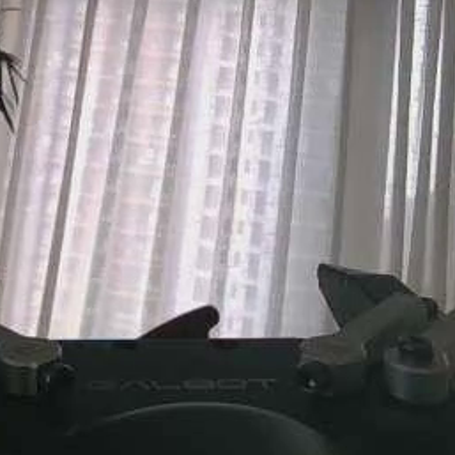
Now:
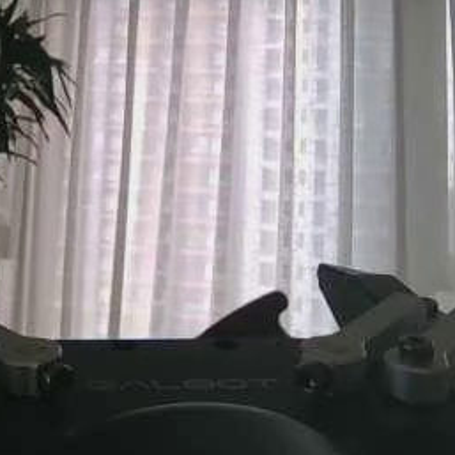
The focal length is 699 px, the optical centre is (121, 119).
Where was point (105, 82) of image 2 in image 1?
[56, 85]
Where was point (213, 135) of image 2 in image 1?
[159, 147]
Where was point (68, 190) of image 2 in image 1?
[8, 189]
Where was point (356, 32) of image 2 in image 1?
[308, 57]
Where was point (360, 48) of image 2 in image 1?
[310, 72]
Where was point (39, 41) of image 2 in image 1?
out of view
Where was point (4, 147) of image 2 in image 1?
out of view
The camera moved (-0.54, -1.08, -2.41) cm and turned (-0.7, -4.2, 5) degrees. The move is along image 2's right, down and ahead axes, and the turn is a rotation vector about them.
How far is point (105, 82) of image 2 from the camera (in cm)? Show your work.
In image 1: (56, 85)
Lens distortion: small
Without the rotation = (56, 85) rotated by (0.7, 4.2, -5) degrees = (104, 80)
Shift in y = 80 - 82 = -2 px, too small to triangulate
Depth by eye ≈ 259.0 cm
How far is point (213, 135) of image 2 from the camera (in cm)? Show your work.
In image 1: (159, 147)
Lens distortion: small
Without the rotation = (159, 147) rotated by (0.7, 4.2, -5) degrees = (213, 133)
Shift in y = 133 - 135 = -2 px, too small to triangulate
Depth by eye ≈ 247.7 cm
